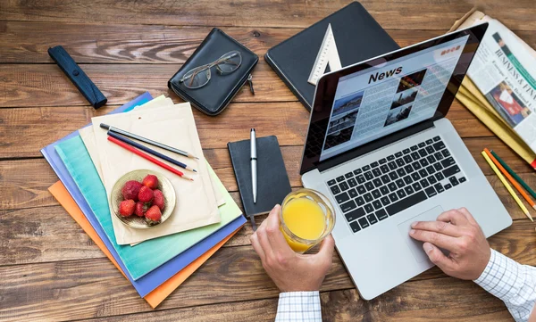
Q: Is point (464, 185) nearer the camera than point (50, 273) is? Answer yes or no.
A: No
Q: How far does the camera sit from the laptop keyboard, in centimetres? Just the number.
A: 120.0
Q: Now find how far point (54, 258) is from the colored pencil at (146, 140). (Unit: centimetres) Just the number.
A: 25.1
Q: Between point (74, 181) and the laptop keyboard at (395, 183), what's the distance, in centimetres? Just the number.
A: 57.1
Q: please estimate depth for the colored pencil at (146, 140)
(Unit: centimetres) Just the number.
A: 114.7
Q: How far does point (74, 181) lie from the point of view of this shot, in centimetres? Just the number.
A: 111.6
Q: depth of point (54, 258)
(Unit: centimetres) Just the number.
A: 107.8
